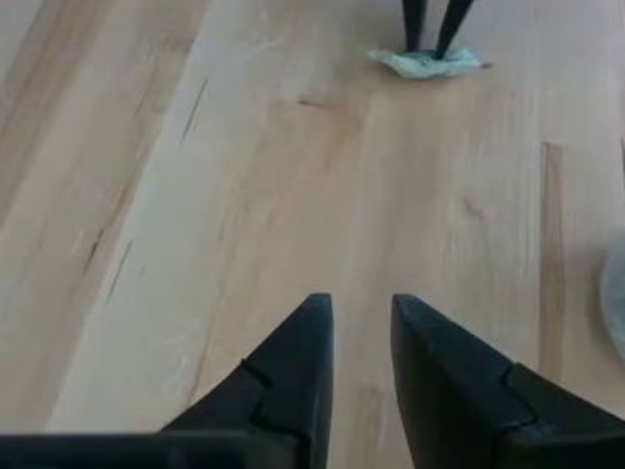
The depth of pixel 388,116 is 26.4 centimetres.
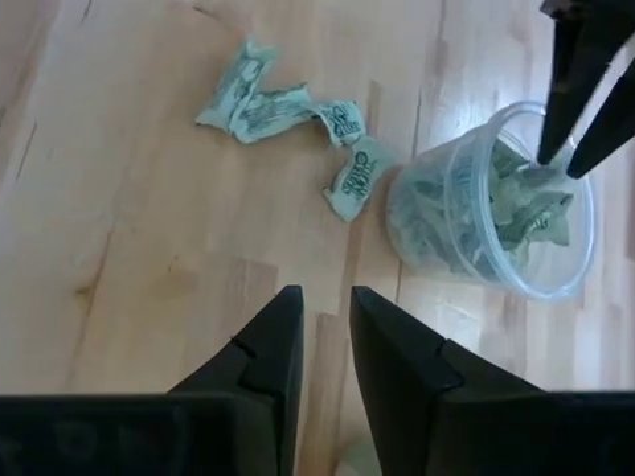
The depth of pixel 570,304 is 39.6 centimetres.
